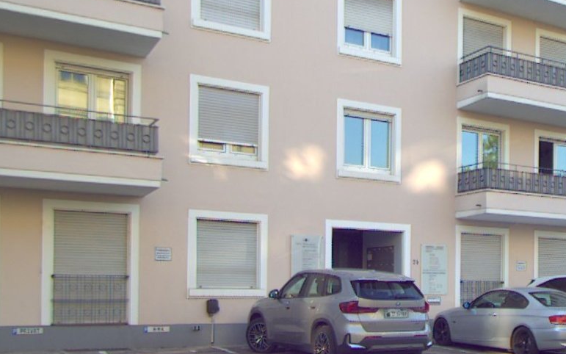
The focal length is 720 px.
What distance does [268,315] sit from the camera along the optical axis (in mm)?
13456

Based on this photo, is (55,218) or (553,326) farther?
(55,218)

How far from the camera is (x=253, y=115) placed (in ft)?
52.8

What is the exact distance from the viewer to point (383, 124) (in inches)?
690

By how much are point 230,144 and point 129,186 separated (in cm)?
247

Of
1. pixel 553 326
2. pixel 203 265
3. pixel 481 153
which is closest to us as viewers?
pixel 553 326

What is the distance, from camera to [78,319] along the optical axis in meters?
14.1

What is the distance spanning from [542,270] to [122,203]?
9.85 m

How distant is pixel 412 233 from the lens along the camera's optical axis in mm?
17396

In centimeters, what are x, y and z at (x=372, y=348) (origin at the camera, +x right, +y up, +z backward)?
(144, -263, -1134)

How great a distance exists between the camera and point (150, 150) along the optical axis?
45.0ft

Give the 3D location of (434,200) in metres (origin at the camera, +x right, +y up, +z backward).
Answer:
(3.78, -0.52, -17.76)

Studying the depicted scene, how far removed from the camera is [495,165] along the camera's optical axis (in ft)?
56.5

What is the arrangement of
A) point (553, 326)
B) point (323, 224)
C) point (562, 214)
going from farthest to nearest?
point (562, 214)
point (323, 224)
point (553, 326)

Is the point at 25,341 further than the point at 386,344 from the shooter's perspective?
Yes

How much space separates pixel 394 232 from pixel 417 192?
1.14 meters

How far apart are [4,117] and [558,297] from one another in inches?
416

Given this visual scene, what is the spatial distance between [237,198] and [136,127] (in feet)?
9.32

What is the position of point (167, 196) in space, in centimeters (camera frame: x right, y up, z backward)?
(-228, -41, -1503)

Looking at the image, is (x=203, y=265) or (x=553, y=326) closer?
(x=553, y=326)

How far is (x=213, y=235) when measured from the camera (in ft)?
50.6

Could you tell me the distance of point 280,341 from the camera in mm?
14482

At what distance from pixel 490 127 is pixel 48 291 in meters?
11.5
